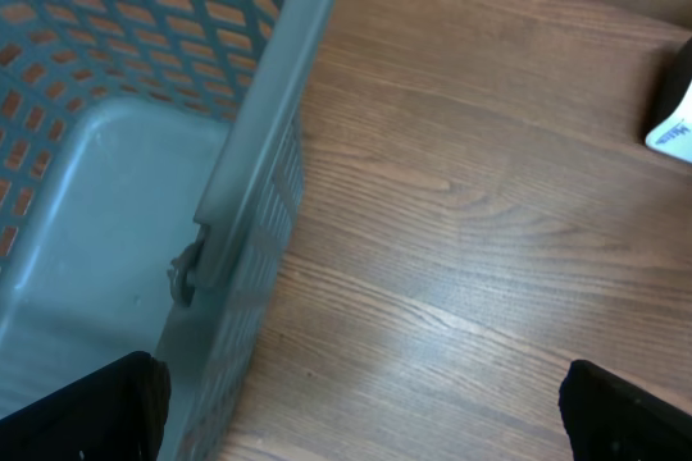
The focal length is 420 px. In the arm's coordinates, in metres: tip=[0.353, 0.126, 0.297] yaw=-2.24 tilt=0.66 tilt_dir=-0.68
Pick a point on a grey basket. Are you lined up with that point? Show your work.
Grey basket: at (123, 97)
Where the gripper would land if it went straight down: (355, 331)
Offset right in the picture ~ -0.224 m
Offset up in the picture ~ 0.218 m
Picture right, in the arm's axes = (cos(yaw), sin(yaw)) = (cos(-2.24), sin(-2.24)) = (-0.620, -0.784)
Picture up, in the arm's axes = (-sin(yaw), cos(yaw)) = (0.784, -0.620)
Move = offset right * picture right + offset up * picture up = -0.224 * (-0.620, -0.784) + 0.218 * (0.784, -0.620) = (0.310, 0.040) m
New position = tip + move = (0.353, 0.126) + (0.310, 0.040) = (0.663, 0.166) m
Length of the move = sqrt(0.310**2 + 0.040**2) = 0.313 m
Lined up (within 0.02 m)? 0.313 >= 0.02, so no
